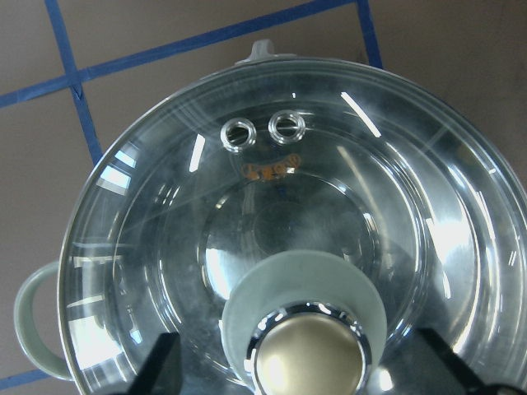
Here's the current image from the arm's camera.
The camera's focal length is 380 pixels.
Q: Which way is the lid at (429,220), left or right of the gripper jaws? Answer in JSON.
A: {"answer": "right"}
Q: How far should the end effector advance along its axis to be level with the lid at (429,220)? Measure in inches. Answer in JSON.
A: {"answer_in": 2.9}
